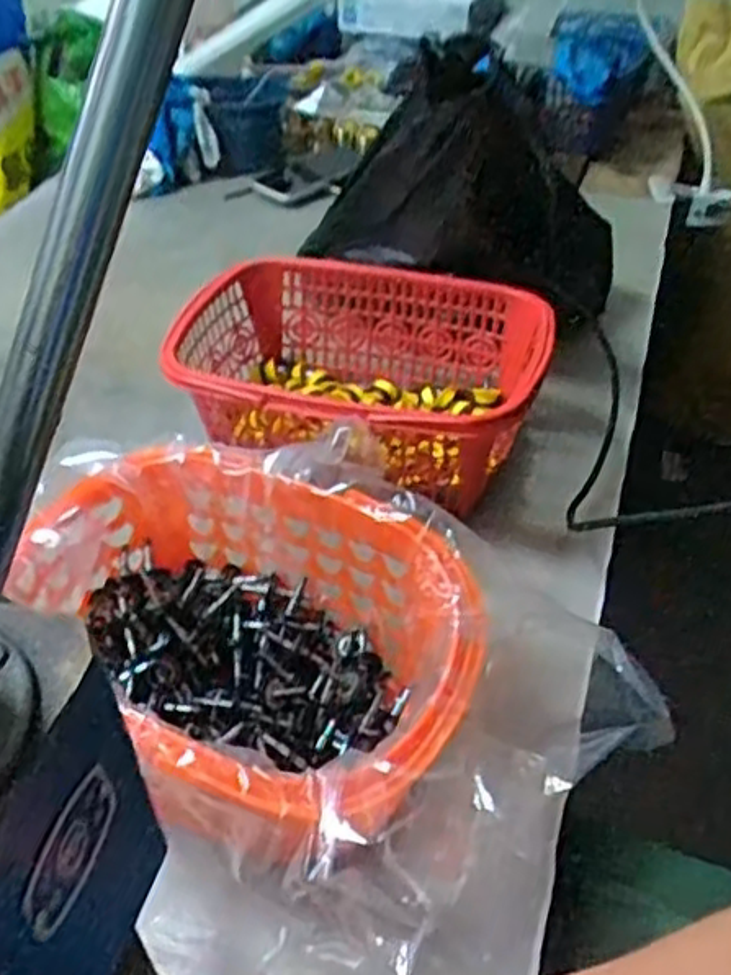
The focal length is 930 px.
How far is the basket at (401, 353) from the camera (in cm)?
74.9
